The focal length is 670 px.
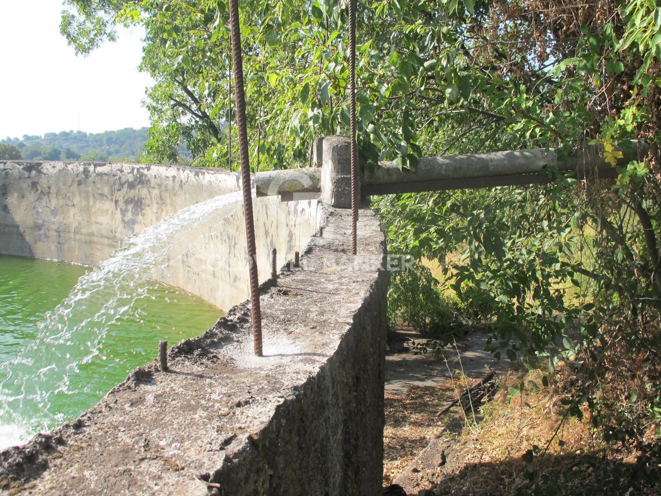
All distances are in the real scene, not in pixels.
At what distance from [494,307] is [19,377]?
4.68 m

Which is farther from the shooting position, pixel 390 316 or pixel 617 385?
pixel 390 316

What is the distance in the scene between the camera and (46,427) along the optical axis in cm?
528

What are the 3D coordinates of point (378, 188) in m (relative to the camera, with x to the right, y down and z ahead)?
(0.31, -0.39, 4.30)

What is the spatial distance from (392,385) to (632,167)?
4.31 metres

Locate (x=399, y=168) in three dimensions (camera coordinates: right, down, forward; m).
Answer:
(0.43, -0.50, 4.18)

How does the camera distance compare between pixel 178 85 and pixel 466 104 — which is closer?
pixel 466 104

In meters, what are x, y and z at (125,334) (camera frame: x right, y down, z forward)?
(-2.49, 1.05, 8.03)

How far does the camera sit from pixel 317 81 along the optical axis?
435cm

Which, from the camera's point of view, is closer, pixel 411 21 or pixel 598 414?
pixel 598 414

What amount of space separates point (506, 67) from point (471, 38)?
0.49 metres

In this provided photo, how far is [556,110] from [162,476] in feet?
10.1

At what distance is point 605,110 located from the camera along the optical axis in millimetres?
3911

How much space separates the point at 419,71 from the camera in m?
4.39

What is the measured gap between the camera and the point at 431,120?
5388mm

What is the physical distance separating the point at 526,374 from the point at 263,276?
340 cm

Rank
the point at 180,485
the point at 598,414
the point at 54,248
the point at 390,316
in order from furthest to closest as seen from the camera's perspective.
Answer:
1. the point at 54,248
2. the point at 390,316
3. the point at 598,414
4. the point at 180,485

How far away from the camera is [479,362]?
25.1 feet

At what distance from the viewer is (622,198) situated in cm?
379

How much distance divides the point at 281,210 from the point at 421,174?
10.6 feet

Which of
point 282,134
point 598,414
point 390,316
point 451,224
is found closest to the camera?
point 598,414

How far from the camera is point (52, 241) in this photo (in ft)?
42.8

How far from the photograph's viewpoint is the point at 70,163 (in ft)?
42.1
